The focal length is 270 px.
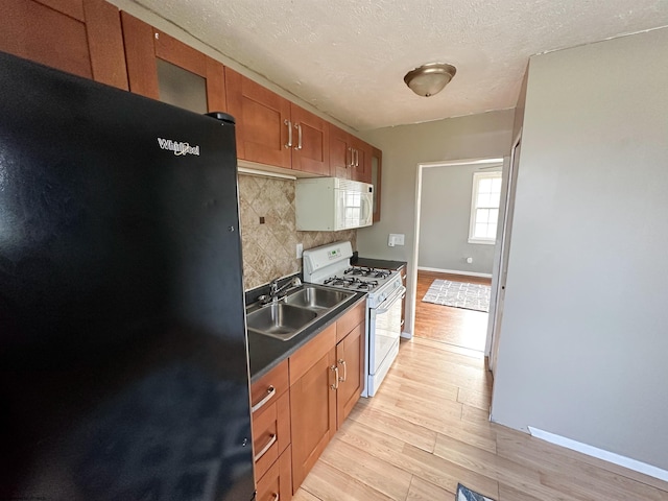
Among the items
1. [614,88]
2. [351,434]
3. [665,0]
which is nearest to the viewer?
[665,0]

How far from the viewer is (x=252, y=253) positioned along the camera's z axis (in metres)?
1.85

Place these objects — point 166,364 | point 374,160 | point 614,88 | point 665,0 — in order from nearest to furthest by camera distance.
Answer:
point 166,364
point 665,0
point 614,88
point 374,160

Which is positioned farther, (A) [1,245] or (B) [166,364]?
(B) [166,364]

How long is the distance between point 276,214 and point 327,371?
45.5 inches

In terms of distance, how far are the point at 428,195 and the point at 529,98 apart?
4489 mm

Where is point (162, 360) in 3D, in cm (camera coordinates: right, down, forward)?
(-38, 25, 60)

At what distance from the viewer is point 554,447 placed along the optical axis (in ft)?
5.77

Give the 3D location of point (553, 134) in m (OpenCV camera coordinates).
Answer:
(1.27, -0.67, 1.56)

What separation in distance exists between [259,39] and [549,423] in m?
2.91

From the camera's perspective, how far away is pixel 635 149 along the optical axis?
4.64ft

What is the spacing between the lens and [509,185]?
2.26 m

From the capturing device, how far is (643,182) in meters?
1.42

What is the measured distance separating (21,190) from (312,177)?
72.2 inches

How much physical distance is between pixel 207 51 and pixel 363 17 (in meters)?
0.84

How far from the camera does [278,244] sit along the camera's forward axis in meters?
2.08

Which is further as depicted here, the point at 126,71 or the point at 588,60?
the point at 588,60

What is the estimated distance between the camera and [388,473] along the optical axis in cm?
159

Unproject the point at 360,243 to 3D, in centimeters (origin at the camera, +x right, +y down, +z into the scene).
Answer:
(33, -8, 330)

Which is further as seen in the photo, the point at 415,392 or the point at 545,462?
the point at 415,392

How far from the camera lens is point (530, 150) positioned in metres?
1.63

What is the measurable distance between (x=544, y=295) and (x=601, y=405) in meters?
0.72

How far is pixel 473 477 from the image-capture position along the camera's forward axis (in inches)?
61.5
